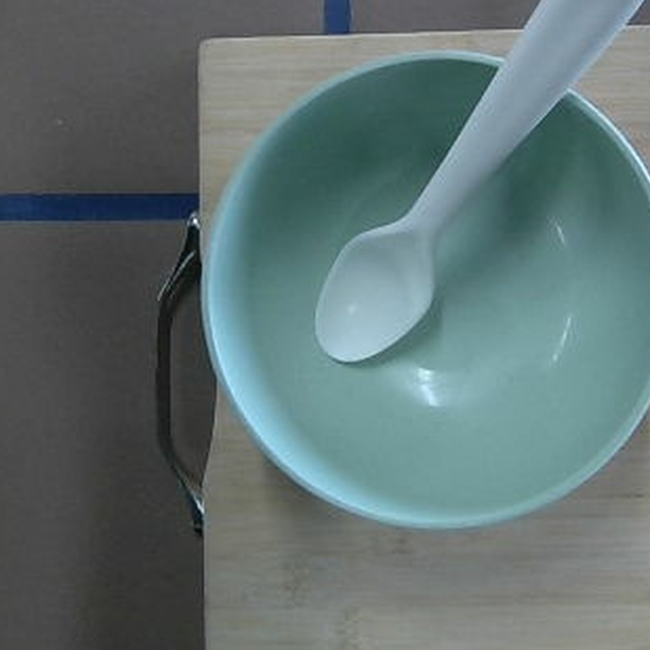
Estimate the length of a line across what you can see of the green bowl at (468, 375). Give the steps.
Actual size ≈ 13.5 cm
Edges: (439, 53), (439, 529)
Apparent size = 529 - 53 = 476 px
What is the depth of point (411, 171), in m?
0.32
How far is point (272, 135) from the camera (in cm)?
28.2
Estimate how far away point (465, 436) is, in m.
0.31
